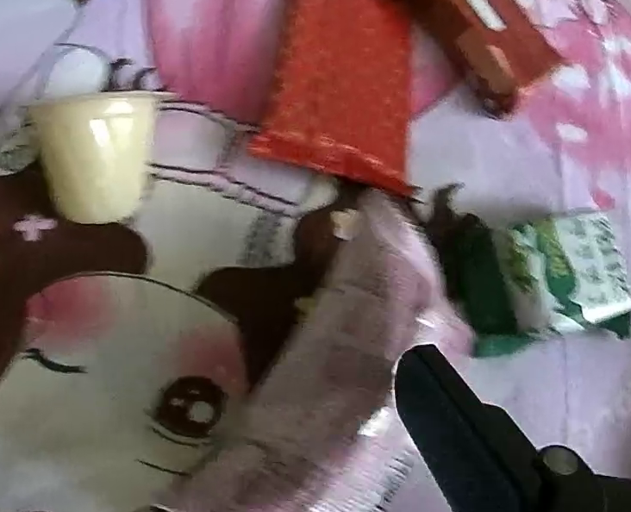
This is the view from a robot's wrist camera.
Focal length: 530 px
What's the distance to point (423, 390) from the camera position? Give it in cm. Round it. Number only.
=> 11
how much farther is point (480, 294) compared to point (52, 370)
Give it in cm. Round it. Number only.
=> 4
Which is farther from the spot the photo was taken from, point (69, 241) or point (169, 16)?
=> point (169, 16)
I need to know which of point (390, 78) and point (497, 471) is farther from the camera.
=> point (390, 78)
